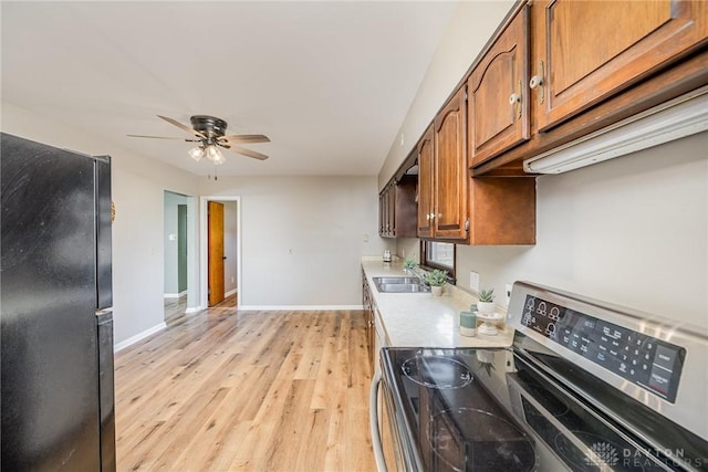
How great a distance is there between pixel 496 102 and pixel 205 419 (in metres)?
2.72

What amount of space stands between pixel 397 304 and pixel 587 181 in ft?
4.28

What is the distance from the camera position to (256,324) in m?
4.62

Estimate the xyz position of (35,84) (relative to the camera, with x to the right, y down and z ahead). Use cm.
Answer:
(-227, -108, 215)

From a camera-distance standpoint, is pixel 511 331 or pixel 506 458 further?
pixel 511 331

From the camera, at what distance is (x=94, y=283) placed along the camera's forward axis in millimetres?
1278

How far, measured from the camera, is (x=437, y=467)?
0.62 meters

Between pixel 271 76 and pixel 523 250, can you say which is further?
pixel 271 76

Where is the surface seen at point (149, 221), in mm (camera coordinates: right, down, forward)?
(-2807, -198, 4141)

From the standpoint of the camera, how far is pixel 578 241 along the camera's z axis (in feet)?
3.44

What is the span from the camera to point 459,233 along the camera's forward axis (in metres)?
1.29

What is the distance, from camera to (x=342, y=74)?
2031mm

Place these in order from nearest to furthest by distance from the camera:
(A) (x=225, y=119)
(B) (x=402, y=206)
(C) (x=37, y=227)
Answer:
(C) (x=37, y=227), (A) (x=225, y=119), (B) (x=402, y=206)

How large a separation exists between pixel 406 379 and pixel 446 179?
36.7 inches

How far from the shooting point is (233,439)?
204 centimetres

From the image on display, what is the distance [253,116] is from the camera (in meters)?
2.72

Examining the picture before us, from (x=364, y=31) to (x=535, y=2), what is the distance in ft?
3.49

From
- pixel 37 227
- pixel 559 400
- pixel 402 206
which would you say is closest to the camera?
pixel 559 400

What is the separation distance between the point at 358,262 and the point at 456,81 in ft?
13.8

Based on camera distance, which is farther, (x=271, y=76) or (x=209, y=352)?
(x=209, y=352)

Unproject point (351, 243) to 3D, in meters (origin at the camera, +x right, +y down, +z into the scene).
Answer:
(-0.05, 0.14, 5.45)

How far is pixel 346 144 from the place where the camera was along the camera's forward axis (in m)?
3.59

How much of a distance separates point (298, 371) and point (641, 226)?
9.61ft
